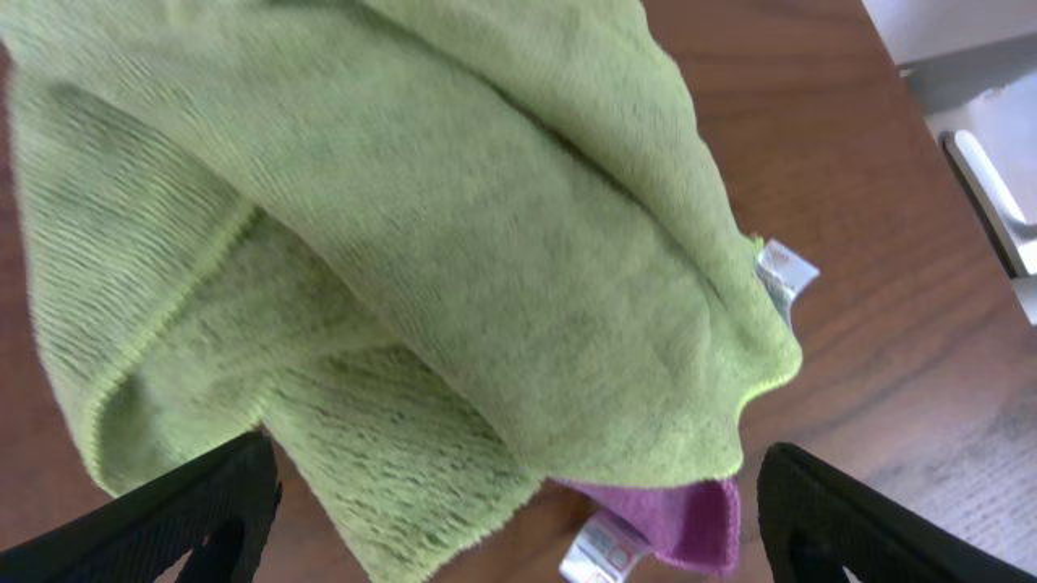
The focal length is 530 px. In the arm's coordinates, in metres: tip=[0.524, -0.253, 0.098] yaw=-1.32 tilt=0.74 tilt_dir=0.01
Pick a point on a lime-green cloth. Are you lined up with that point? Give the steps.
Lime-green cloth: pixel (391, 251)
Where the gripper would land if lowered vertically: (474, 469)
Offset right in the picture ~ -0.025 m
Offset up in the picture ~ 0.050 m
Picture right, in the arm's axes = (cos(yaw), sin(yaw)) = (cos(-1.32), sin(-1.32)) = (0.248, -0.969)
Picture up, in the arm's axes = (-sin(yaw), cos(yaw)) = (0.969, 0.248)
Move = offset right * picture right + offset up * picture up = -0.025 * (0.248, -0.969) + 0.050 * (0.969, 0.248) = (0.042, 0.037) m
New position = tip + move = (0.524, -0.253) + (0.042, 0.037) = (0.566, -0.216) m
Distance to move = sqrt(0.042**2 + 0.037**2) = 0.056 m
Lined up (within 0.02 m)? 0.056 >= 0.02, so no
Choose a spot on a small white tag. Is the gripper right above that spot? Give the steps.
Small white tag: pixel (610, 548)
Where the gripper would land if lowered vertically: (474, 469)
Offset right in the picture ~ 0.054 m
Offset up in the picture ~ -0.028 m
Picture right, in the arm's axes = (cos(yaw), sin(yaw)) = (cos(-1.32), sin(-1.32)) = (0.248, -0.969)
Picture up, in the arm's axes = (-sin(yaw), cos(yaw)) = (0.969, 0.248)
Move = offset right * picture right + offset up * picture up = 0.054 * (0.248, -0.969) + (-0.028) * (0.969, 0.248) = (-0.014, -0.059) m
New position = tip + move = (0.524, -0.253) + (-0.014, -0.059) = (0.510, -0.312) m
Distance to move = sqrt((-0.014)**2 + (-0.059)**2) = 0.061 m
Lined up (within 0.02 m)? 0.061 >= 0.02, so no
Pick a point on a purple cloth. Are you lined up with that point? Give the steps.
Purple cloth: pixel (686, 517)
Where the gripper would land if lowered vertically: (474, 469)
Offset right in the picture ~ 0.077 m
Offset up in the picture ~ -0.018 m
Picture right, in the arm's axes = (cos(yaw), sin(yaw)) = (cos(-1.32), sin(-1.32)) = (0.248, -0.969)
Picture up, in the arm's axes = (-sin(yaw), cos(yaw)) = (0.969, 0.248)
Move = offset right * picture right + offset up * picture up = 0.077 * (0.248, -0.969) + (-0.018) * (0.969, 0.248) = (0.002, -0.079) m
New position = tip + move = (0.524, -0.253) + (0.002, -0.079) = (0.526, -0.332) m
Distance to move = sqrt(0.002**2 + (-0.079)**2) = 0.079 m
Lined up (within 0.02 m)? 0.079 >= 0.02, so no
